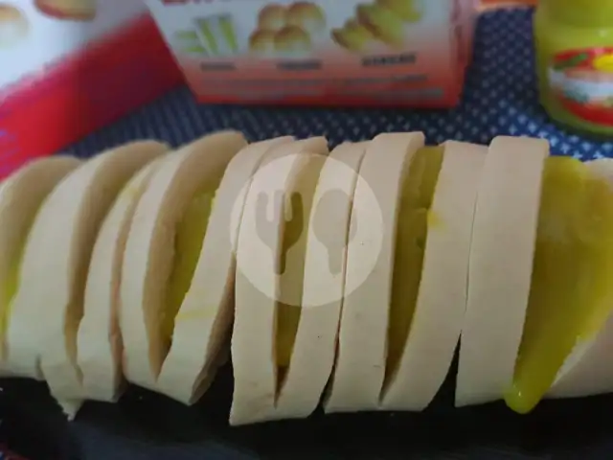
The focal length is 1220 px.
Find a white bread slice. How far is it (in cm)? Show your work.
Location: (261, 284)
Edges: (244, 422), (282, 146)
Apparent size = √((282 − 244)² + (422 − 146)²) = 279 px
Physical size ≈ 9.0 cm
Distance from the camera = focal length × physical size ÷ apparent size = 1220 × 9.0 ÷ 279 = 39.4 cm
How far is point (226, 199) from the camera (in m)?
0.41
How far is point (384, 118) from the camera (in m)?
0.53
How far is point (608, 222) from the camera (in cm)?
38.6
